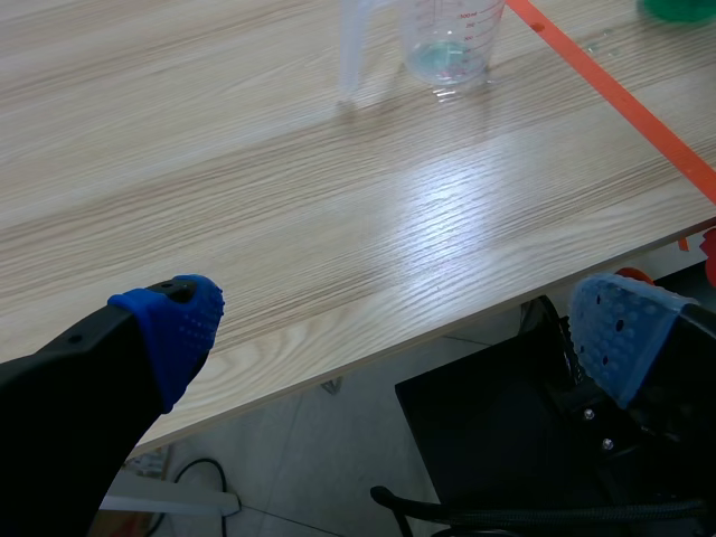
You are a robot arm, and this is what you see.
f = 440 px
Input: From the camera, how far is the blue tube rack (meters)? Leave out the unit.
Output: Not found.
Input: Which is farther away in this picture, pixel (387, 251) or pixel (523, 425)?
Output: pixel (523, 425)
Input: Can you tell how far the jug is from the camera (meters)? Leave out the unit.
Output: 0.319
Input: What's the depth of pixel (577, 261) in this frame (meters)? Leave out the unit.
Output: 0.272
